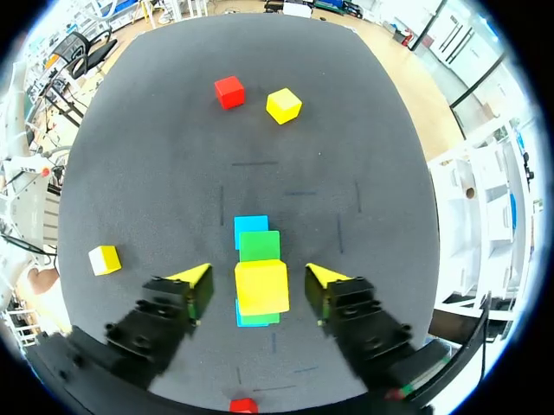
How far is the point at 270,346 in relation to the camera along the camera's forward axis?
0.538 ft

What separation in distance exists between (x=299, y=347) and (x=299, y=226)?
15.2 centimetres

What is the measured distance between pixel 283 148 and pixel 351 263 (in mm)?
161

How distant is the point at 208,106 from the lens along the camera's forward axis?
0.22 meters

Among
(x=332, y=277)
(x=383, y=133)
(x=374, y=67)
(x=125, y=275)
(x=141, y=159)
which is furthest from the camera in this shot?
(x=374, y=67)

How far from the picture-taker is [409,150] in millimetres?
231

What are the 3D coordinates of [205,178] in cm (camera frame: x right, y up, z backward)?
(-6.7, 2.6, -19.9)

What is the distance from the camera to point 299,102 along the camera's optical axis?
0.20m

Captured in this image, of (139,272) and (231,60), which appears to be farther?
(231,60)

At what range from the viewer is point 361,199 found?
20.7 centimetres

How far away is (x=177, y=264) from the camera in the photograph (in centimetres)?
17.7

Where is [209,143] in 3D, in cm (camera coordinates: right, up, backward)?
(-6.7, 7.1, -20.8)

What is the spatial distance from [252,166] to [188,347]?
0.24 metres

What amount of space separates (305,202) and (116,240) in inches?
9.53

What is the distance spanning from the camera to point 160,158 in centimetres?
20.0

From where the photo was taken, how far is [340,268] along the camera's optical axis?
7.42 inches

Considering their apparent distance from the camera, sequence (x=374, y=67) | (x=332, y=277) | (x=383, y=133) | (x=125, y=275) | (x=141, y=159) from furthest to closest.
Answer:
(x=374, y=67) > (x=383, y=133) > (x=141, y=159) > (x=125, y=275) > (x=332, y=277)

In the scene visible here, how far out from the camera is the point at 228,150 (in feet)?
0.68

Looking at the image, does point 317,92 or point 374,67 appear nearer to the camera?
point 317,92

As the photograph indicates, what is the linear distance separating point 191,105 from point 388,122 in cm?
31.4

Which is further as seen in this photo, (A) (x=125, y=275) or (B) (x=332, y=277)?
(A) (x=125, y=275)

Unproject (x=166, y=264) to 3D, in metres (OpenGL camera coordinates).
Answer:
(-0.110, -0.072, -0.175)
